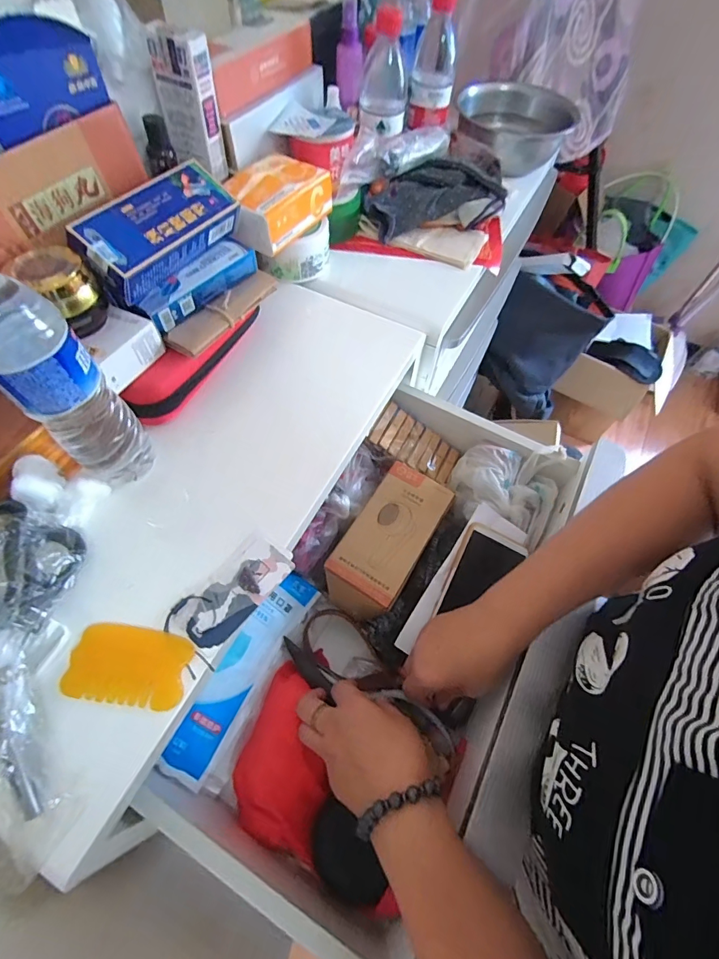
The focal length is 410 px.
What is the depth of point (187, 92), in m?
0.421
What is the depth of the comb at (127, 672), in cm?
32.5
